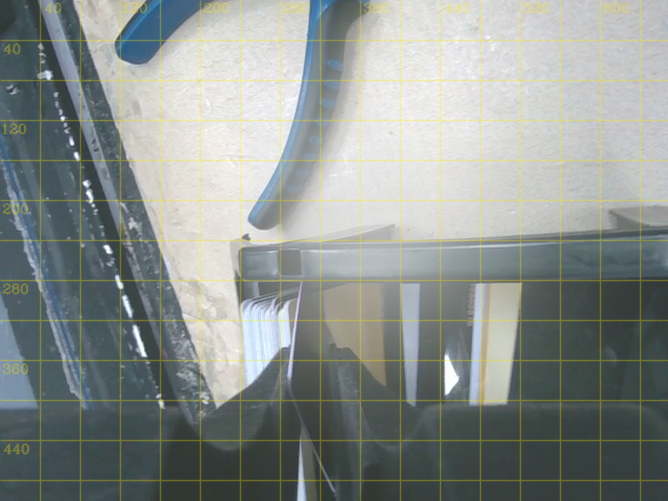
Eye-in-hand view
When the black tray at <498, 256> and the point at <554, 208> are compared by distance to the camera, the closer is the black tray at <498, 256>.
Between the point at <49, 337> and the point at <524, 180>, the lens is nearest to the point at <524, 180>.
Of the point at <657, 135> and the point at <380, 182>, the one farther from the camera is the point at <380, 182>.
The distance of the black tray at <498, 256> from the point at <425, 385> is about 8.7 centimeters.
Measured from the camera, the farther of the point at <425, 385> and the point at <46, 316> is the point at <46, 316>.
